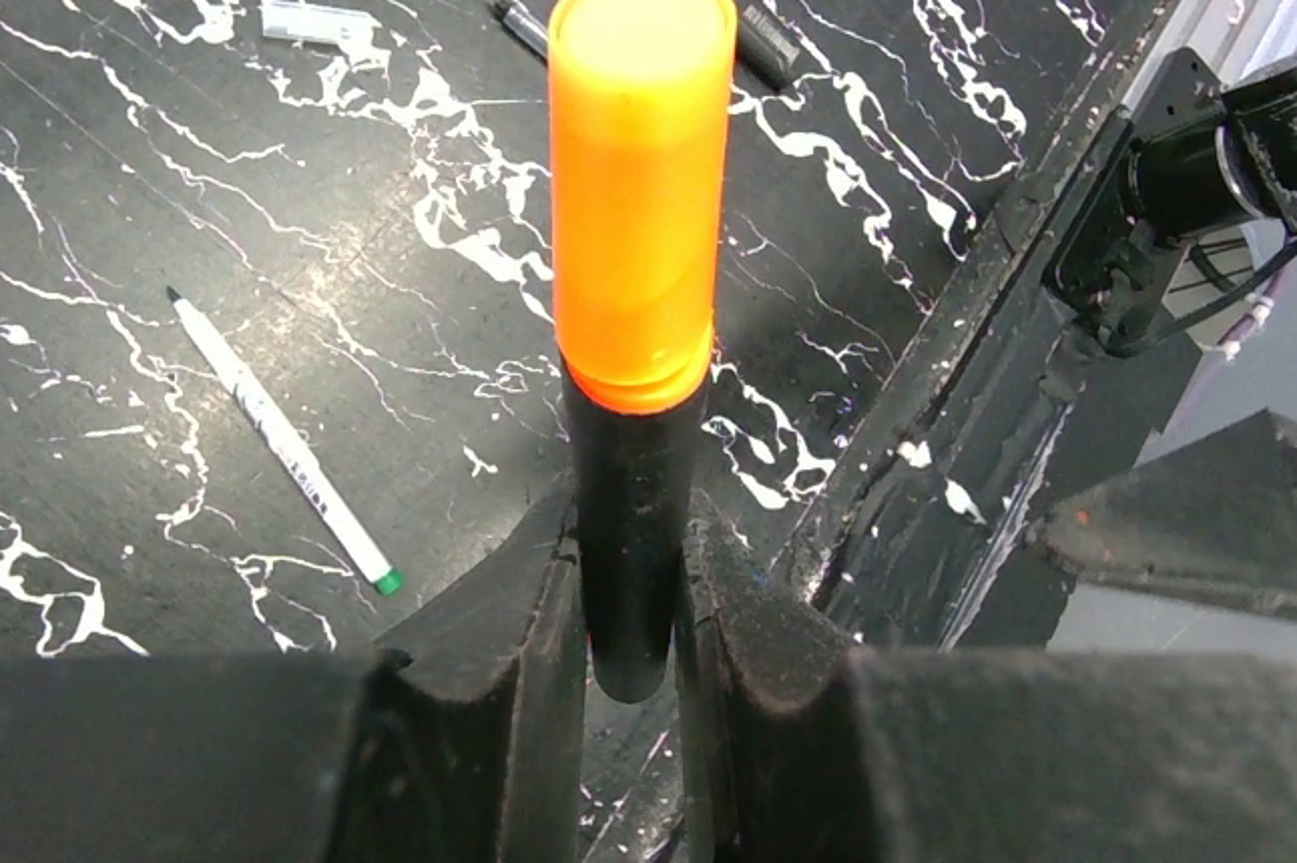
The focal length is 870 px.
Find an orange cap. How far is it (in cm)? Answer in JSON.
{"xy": [645, 21], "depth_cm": 6.7}
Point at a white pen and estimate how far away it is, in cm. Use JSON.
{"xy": [231, 370], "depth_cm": 30.9}
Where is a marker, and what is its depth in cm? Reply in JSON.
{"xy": [514, 19], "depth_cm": 36.5}
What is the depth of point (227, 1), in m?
0.329
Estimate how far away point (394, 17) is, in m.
0.352
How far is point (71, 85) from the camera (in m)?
0.306
